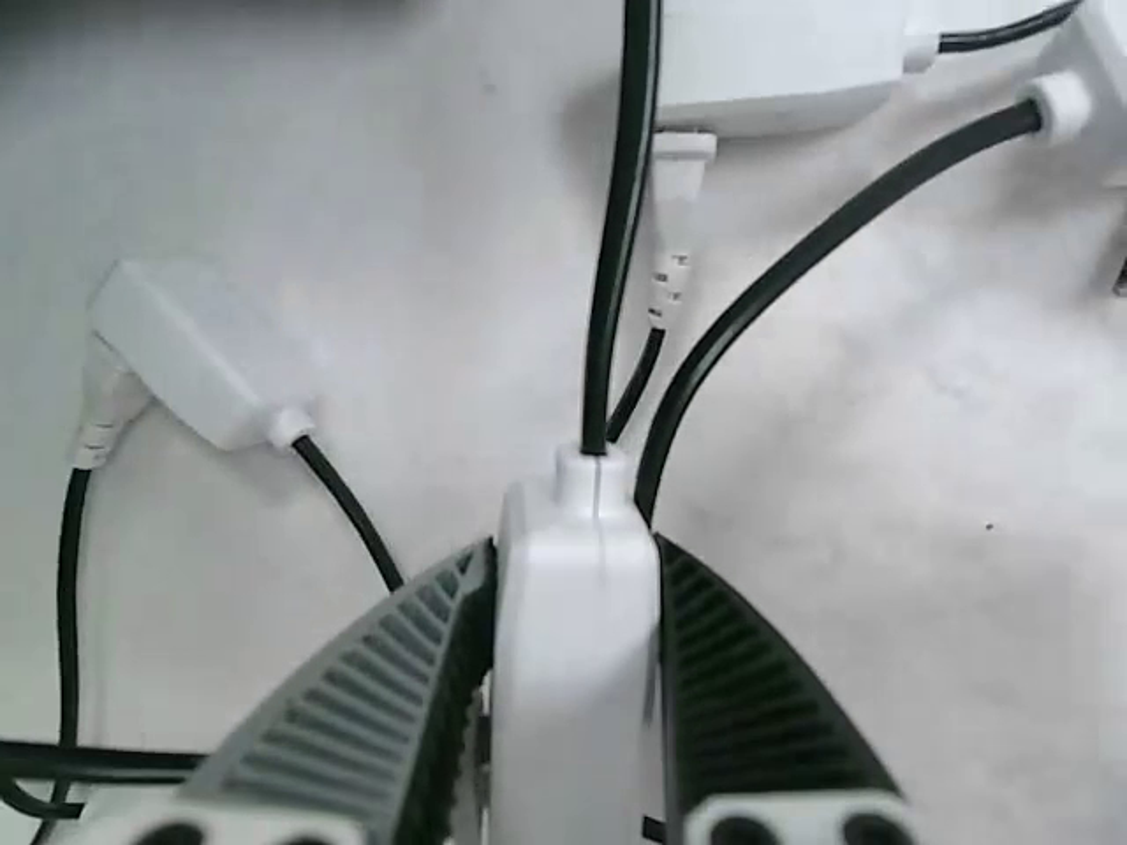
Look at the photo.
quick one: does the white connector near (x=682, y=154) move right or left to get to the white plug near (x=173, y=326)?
left
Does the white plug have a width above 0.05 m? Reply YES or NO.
NO
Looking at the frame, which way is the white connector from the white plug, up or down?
up
